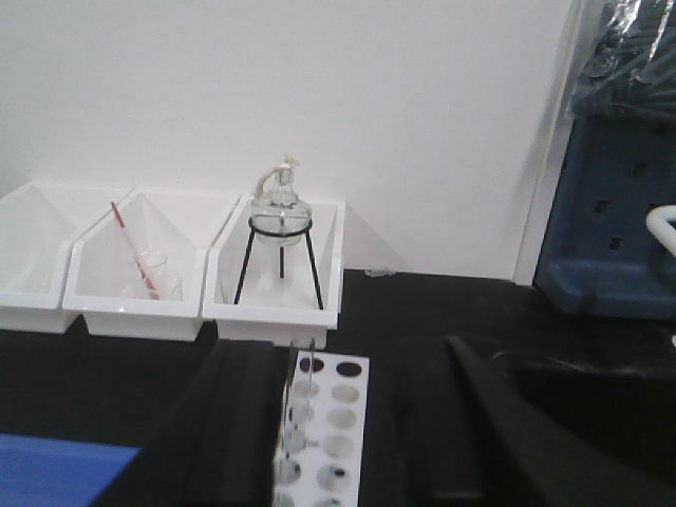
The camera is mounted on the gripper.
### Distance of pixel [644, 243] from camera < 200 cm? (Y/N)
Y

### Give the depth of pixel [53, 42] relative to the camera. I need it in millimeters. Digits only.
695

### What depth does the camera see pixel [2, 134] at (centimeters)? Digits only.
75.4

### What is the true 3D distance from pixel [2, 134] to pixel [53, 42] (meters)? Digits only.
0.163

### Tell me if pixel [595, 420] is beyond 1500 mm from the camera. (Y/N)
N

